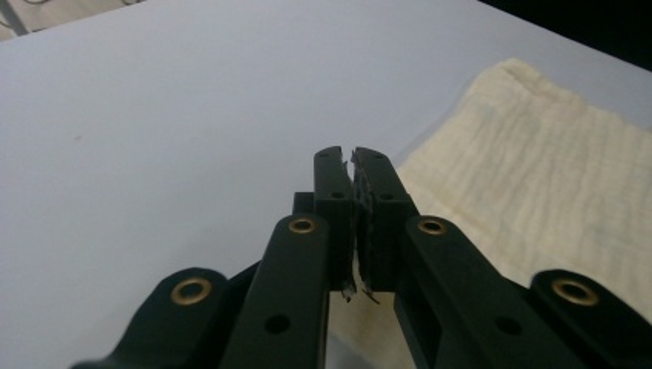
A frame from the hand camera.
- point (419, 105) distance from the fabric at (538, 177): 8.6 cm.
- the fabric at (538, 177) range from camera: 19.5 cm.
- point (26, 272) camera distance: 14.1 cm.
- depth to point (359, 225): 9.8 cm.
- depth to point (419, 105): 22.7 cm.
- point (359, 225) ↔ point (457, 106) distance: 16.7 cm.
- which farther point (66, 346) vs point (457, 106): Point (457, 106).
